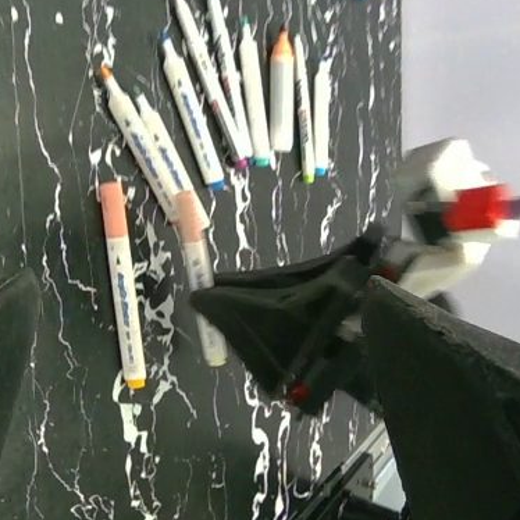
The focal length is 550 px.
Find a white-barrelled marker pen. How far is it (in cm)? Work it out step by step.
Pixel: (109, 191)
Opposite edges: (110, 183), (136, 388)
Apparent size = sqrt((136 - 110)^2 + (388 - 183)^2) = 207 px
True size: about 12.2 cm
Depth = focal length * true size / apparent size = 550 * 12.2 / 207 = 32.4 cm
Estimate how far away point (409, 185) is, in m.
0.223
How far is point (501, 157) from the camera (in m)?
0.698
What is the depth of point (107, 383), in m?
0.314
